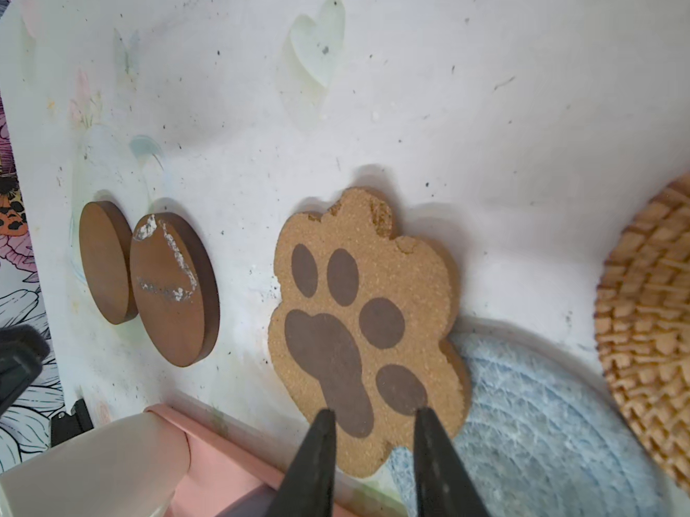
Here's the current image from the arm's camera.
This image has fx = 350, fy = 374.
Checking: how far is the grey-blue coaster near (556, 460) from my camera right now in mm? Maybe 126 millimeters.
How far off is the paw-shaped coaster near (364, 356) from the hand's fingertips in mm? Something like 69 millimeters.
Left/right offset of the grey-blue coaster near (556, 460) with respect to the end effector in mm? 65 millimeters right, roughly.
Where does the grey-blue coaster near (556, 460) lie vertically with respect to the gripper's line of approach, according to the wrist camera in mm? Shift 40 millimeters down to line up.
